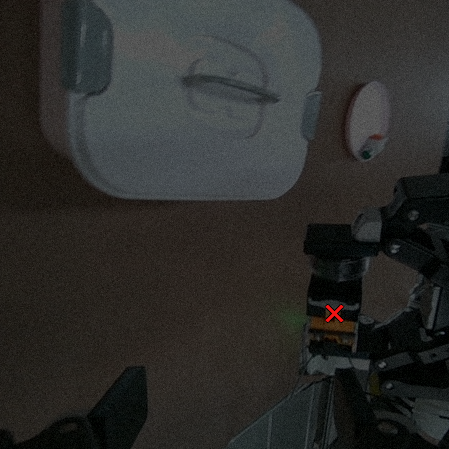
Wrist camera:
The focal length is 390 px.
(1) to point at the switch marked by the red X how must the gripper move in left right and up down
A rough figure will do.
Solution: right: 5 centimeters; up: 2 centimeters
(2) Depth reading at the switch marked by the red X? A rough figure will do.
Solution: ~20 centimeters
